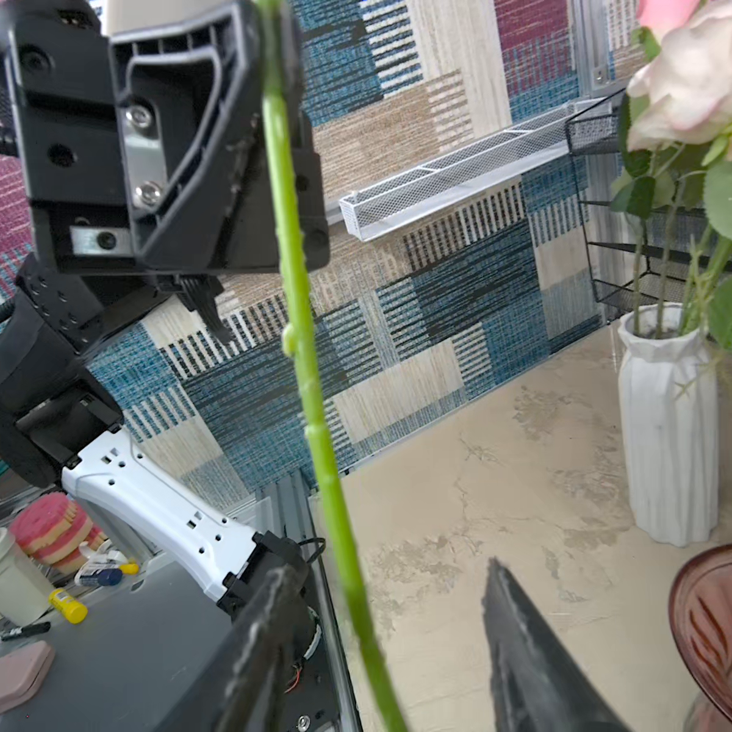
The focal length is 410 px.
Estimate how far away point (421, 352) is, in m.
0.797
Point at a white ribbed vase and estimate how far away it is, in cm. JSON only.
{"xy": [667, 430], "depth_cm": 37.9}
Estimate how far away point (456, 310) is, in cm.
79.0
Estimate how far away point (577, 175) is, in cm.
77.5
